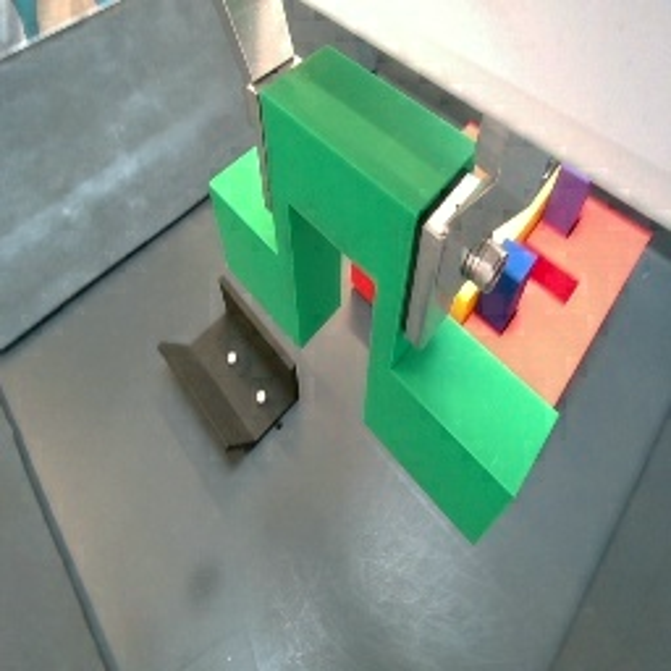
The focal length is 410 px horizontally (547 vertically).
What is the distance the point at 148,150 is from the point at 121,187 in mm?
50

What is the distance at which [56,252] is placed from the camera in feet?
1.582

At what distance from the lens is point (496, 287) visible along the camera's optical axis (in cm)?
36.8

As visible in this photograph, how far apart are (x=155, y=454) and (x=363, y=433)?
20.5 centimetres

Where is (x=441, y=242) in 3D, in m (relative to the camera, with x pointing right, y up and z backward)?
(0.028, 0.017, -0.099)

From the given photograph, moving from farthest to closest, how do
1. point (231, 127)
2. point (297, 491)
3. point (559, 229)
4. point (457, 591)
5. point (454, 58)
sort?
point (231, 127), point (559, 229), point (297, 491), point (457, 591), point (454, 58)

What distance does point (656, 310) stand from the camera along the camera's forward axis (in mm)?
462

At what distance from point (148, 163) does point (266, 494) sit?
36.2 cm

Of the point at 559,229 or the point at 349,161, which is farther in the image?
the point at 559,229

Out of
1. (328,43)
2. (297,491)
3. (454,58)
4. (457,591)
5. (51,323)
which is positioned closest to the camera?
(454,58)

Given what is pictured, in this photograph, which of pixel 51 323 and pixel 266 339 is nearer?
pixel 266 339

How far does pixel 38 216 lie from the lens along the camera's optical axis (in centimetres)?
47.0

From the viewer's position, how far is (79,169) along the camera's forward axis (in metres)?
0.490

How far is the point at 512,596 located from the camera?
1.103ft

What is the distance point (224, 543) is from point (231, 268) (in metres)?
0.224

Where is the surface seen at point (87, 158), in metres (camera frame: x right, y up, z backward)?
(-0.293, 0.162, -0.495)

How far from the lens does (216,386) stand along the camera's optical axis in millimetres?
425

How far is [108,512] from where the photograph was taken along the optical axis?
1.242 ft

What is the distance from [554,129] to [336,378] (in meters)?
0.376

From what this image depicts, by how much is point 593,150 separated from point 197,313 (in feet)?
1.513

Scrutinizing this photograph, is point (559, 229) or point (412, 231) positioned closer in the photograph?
point (412, 231)

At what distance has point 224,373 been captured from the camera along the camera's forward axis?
0.435 meters

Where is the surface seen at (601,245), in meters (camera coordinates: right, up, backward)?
(0.294, 0.073, -0.435)
